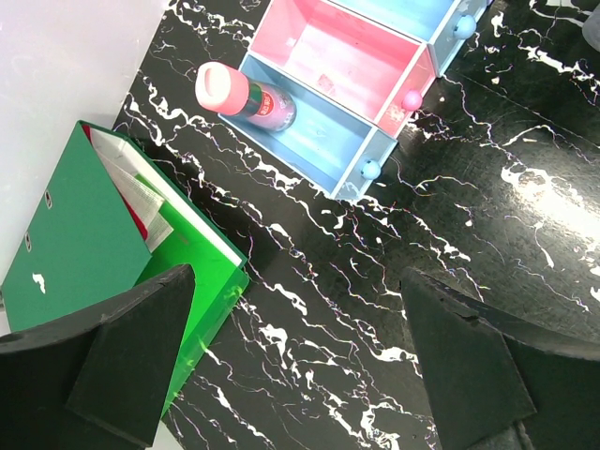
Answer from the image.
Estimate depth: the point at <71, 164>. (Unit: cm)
About 48.5 cm from the camera.
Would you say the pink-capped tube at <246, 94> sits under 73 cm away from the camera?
Yes.
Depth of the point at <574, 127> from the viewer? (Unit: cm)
That's 31.6 cm.
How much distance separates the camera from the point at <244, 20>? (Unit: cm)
Somewhere near 46.4 cm.
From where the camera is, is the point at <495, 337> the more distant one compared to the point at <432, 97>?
No.
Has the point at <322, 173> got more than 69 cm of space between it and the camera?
No.
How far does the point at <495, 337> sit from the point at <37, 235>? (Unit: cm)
approx 61.0 cm
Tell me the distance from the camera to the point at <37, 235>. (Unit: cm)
51.9 cm or so.
